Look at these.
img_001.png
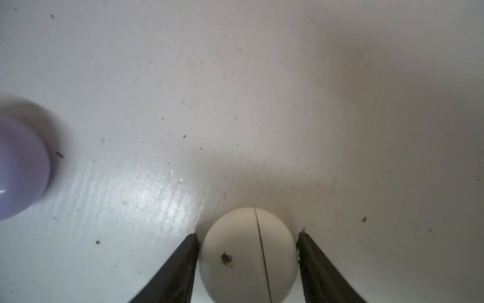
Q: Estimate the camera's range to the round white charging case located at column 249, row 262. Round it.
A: 3 inches
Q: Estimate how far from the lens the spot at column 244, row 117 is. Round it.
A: 4 inches
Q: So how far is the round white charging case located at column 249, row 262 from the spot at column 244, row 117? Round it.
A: 3 inches
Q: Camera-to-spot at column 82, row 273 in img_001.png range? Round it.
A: 4 inches
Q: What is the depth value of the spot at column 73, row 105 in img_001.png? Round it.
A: 3 inches
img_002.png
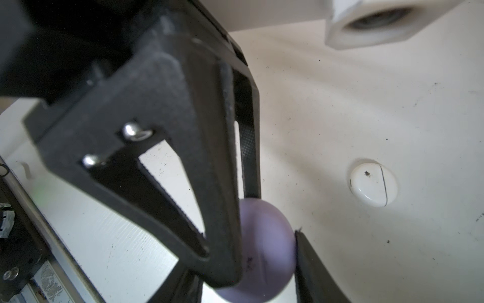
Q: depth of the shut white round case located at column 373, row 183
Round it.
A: 8 inches
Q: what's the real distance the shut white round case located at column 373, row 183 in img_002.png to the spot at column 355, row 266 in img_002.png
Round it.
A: 4 inches
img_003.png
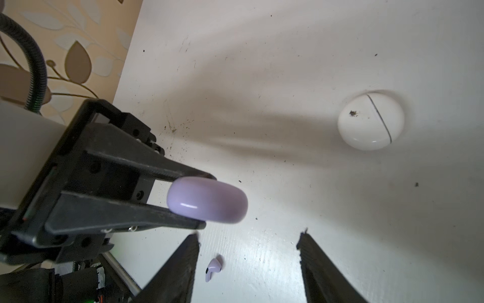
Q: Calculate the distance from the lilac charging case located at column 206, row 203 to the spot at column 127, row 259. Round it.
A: 14 inches
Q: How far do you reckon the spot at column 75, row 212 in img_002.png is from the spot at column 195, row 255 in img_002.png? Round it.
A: 12 inches
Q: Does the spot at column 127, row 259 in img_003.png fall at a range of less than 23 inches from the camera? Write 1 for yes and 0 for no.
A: 1
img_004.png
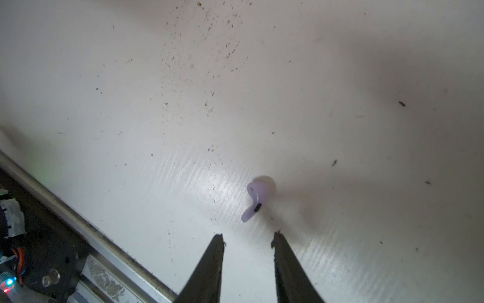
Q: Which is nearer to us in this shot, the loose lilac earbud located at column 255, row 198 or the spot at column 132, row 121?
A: the loose lilac earbud located at column 255, row 198
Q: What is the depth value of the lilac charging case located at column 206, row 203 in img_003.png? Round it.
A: 4 inches
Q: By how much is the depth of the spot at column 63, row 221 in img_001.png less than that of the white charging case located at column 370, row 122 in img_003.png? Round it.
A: 2 inches
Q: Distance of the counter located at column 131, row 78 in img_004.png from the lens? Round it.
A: 6 inches
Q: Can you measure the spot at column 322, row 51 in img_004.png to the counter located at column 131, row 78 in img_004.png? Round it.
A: 6 inches
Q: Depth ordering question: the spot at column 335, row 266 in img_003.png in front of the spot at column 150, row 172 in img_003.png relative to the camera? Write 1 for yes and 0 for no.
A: 1
